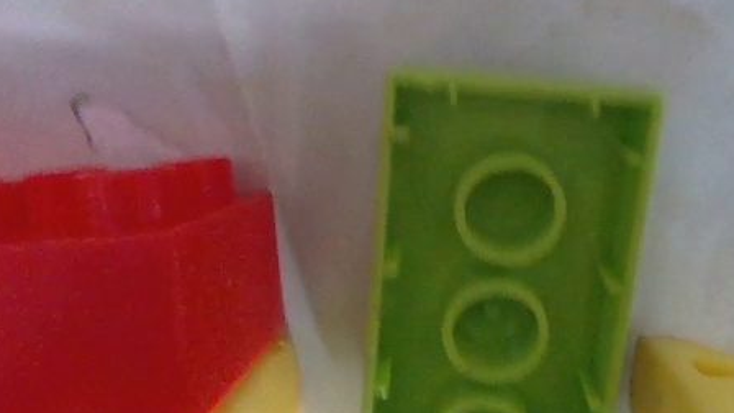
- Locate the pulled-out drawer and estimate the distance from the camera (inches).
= No pulled-out drawer visible.
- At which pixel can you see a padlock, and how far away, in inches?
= No padlock in this image.
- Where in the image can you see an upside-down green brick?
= (503, 317)
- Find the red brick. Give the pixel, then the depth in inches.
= (94, 290), 2in
